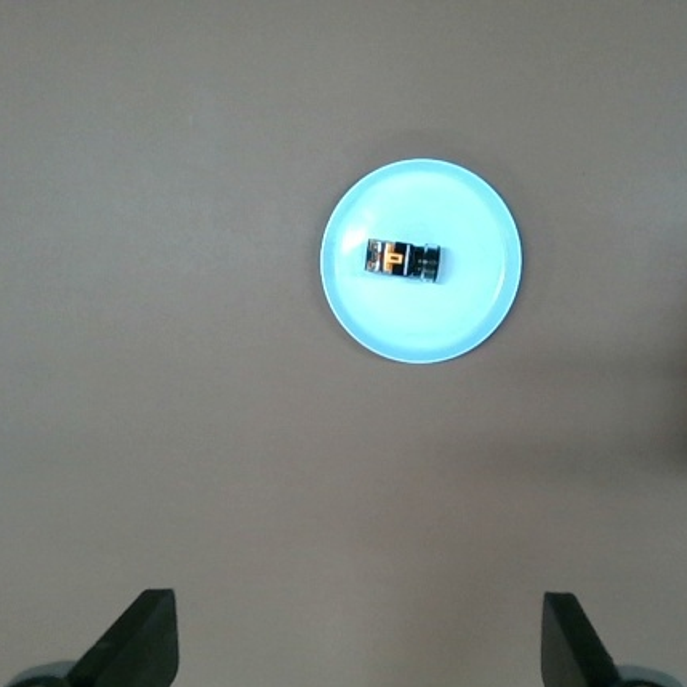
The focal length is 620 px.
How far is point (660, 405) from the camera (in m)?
0.609
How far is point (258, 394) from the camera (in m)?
0.619
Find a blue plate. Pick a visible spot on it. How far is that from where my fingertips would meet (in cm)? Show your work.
Where the fingertips would meet: at (360, 625), depth ≈ 16.4 cm
Blue plate: at (474, 305), depth ≈ 59.1 cm
Ahead = object depth - fingertip depth = 59.1 - 16.4 = 42.7 cm
Right of the fingertips ≈ 8.2 cm
Down from the fingertips ≈ -14.4 cm
Total distance = sqrt(ahead^2 + right^2 + down^2) = sqrt(42.7^2 + 8.2^2 + (-14.4)^2) = 45.8 cm
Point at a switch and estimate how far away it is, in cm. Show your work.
Location: (405, 258)
Opposite edges: (365, 255), (440, 265)
Span in the image = sqrt((440 - 365)^2 + (265 - 255)^2) = 76 px
Physical span ≈ 6.9 cm
Depth = focal length * physical span / span in the image = 620 * 6.9 / 76 = 56.3 cm
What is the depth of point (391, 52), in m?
0.560
